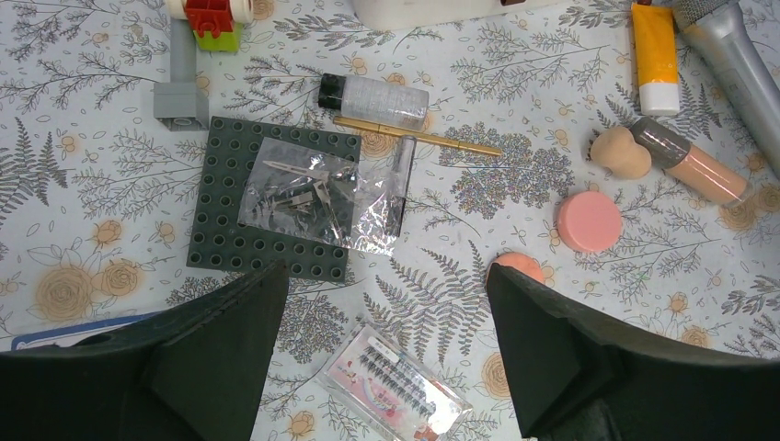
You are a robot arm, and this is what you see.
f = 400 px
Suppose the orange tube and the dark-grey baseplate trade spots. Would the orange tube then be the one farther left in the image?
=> yes
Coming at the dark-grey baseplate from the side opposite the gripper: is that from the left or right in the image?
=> left
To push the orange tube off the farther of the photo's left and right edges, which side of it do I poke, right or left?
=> right
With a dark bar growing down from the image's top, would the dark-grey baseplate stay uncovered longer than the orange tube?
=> yes
